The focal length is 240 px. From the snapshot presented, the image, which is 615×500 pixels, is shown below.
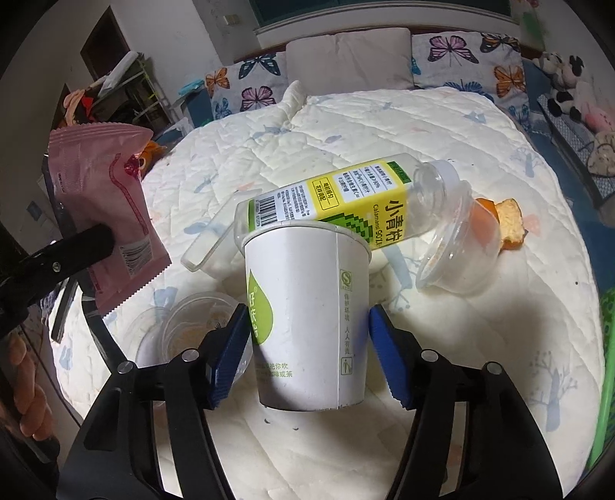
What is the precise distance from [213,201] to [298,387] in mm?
258

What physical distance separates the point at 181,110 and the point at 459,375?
194.6cm

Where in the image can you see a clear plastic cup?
[457, 250]

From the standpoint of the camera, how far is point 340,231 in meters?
0.109

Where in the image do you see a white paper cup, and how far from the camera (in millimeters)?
(307, 319), 93 millimeters

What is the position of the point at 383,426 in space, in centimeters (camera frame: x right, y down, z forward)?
(4.2, 10.0, 10.0)

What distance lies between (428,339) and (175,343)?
0.159 meters

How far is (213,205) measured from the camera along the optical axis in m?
0.276

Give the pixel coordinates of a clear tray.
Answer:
[211, 246]

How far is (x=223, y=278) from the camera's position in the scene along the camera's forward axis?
199mm

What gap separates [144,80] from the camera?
1214mm

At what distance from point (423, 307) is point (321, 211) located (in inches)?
3.49

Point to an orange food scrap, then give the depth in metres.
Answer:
[503, 223], 0.133 metres

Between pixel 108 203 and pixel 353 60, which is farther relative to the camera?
pixel 353 60

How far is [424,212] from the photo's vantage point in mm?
148

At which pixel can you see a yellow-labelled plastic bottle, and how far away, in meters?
(345,199), 0.136 meters

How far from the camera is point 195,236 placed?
249 millimetres

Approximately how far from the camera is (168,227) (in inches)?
11.35

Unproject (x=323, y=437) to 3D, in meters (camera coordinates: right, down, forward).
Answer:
(0.008, 0.109, 0.104)

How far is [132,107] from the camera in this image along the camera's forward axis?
3.722ft

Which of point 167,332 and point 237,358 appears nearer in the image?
point 237,358

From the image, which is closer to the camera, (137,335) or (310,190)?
(310,190)
